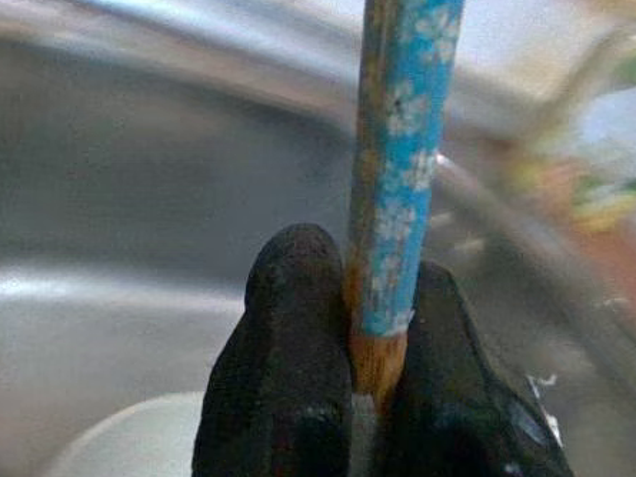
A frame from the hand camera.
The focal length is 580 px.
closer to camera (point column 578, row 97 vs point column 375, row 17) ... point column 375, row 17
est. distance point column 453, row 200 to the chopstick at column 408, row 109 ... 29.0 cm
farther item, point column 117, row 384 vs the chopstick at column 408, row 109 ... point column 117, row 384
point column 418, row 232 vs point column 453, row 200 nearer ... point column 418, row 232
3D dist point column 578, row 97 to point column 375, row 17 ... 33.3 cm
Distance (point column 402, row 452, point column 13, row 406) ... 26.9 cm
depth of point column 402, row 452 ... 6.7 cm
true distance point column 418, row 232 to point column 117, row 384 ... 28.7 cm
